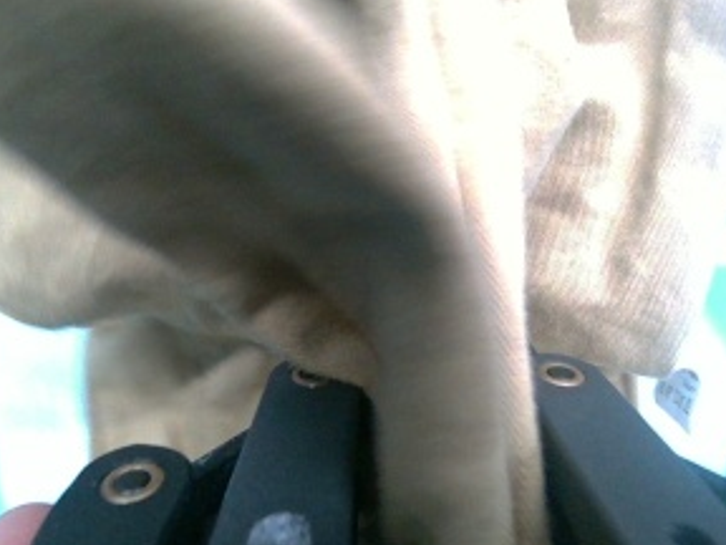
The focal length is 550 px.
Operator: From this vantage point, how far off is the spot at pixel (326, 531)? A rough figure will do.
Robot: 0.05 m
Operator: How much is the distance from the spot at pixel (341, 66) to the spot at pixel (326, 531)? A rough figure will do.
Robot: 0.05 m
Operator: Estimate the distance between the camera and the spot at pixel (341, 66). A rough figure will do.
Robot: 0.06 m
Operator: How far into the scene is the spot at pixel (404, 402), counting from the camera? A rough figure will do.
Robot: 0.06 m
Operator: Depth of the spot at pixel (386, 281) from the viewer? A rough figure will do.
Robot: 0.06 m
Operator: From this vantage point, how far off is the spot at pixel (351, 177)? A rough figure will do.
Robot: 0.06 m
